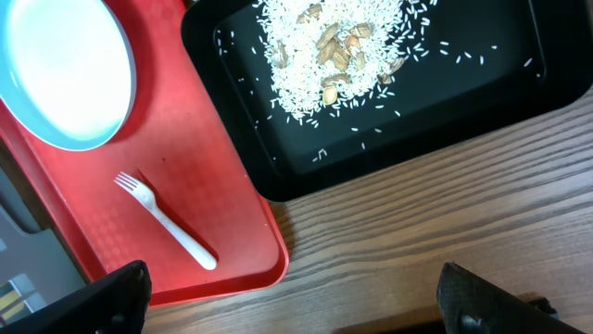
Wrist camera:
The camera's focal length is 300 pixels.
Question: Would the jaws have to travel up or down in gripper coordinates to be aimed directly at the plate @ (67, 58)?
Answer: Up.

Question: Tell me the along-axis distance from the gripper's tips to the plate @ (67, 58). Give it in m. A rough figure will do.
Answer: About 0.27 m.

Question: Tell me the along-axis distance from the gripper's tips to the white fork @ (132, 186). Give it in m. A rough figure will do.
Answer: About 0.24 m.

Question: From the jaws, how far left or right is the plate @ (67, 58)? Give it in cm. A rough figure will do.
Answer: Left by 25 cm.

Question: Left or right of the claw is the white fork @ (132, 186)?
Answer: Left.

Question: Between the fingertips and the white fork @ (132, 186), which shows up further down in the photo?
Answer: The fingertips.

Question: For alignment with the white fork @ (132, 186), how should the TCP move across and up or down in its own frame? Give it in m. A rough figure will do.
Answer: Left by 0.19 m, down by 0.10 m.

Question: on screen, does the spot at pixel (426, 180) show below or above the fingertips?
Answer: Above.

